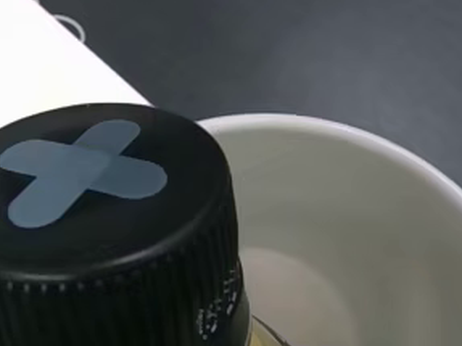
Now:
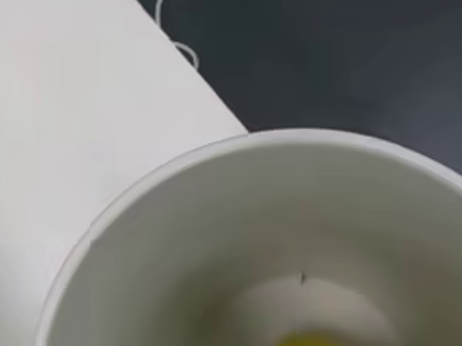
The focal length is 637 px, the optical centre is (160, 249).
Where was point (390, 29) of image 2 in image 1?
out of view
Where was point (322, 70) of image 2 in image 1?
[210, 24]
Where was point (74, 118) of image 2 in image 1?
out of view
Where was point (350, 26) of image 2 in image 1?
out of view
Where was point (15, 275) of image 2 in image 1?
out of view
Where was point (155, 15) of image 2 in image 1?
out of view
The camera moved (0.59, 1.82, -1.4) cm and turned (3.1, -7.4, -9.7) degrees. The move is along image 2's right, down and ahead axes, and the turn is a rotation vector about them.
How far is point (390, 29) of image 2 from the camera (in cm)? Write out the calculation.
Same point in image 1: out of view, so can't triangulate
Estimated depth ≈ 126.3 cm
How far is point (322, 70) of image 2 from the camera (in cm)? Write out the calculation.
Same point in image 1: (210, 24)
Lens distortion: small
Without the rotation = (210, 24) rotated by (-3.1, 7.4, 9.7) degrees = (327, 76)
Disparity in y = 76 - 70 = 6 px, too small to triangulate
Estimated depth ≈ 127.7 cm
